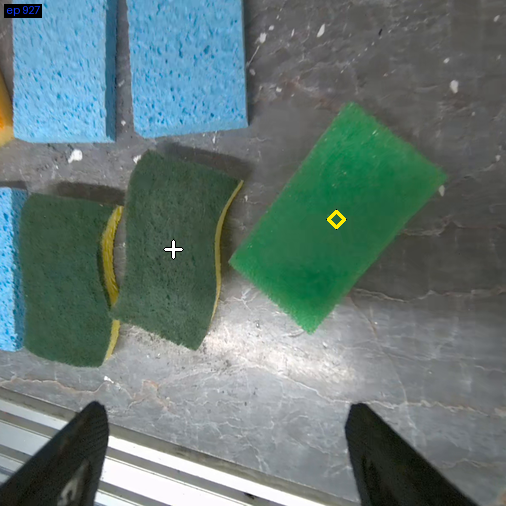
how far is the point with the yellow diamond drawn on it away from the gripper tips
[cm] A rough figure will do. 12
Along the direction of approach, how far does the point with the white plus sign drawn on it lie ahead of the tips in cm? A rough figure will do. 10
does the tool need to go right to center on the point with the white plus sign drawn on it nope
